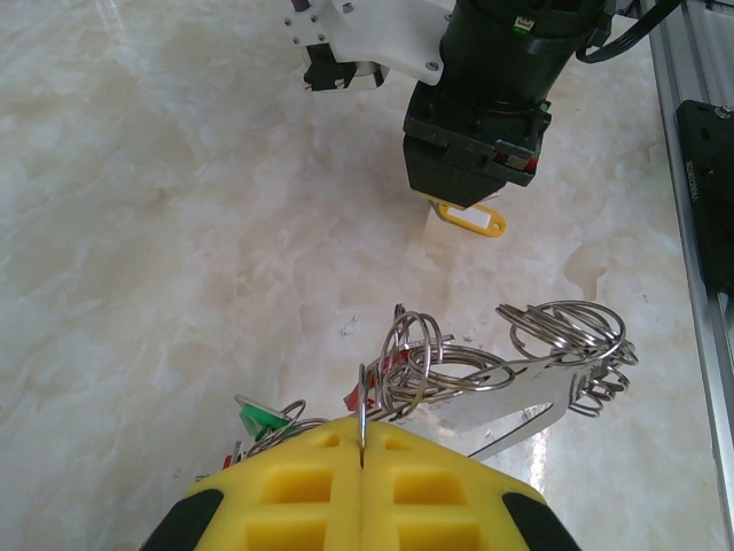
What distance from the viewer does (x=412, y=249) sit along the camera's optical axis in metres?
0.297

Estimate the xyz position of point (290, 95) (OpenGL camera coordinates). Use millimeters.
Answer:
(-55, 147, -361)

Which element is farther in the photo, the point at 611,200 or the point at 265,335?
the point at 611,200

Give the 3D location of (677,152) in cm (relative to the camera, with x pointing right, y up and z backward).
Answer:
(26.9, 10.7, -37.7)

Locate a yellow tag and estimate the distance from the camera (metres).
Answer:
(470, 219), 0.308 metres

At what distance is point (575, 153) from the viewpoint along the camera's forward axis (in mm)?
362

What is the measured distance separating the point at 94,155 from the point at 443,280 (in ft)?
0.829

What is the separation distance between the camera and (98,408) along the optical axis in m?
0.227

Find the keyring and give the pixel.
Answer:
(505, 370)

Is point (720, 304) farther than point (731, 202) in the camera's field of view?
No

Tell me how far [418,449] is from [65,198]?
11.91 inches

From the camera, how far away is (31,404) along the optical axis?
0.738 feet

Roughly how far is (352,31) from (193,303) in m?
0.168

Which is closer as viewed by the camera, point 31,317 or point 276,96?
point 31,317

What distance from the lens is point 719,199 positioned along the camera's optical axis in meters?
0.336

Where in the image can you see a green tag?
[262, 417]

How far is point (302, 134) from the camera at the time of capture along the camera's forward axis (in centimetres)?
34.0

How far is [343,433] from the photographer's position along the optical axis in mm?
84

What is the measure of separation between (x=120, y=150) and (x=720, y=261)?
1.394 feet

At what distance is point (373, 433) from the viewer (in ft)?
0.276
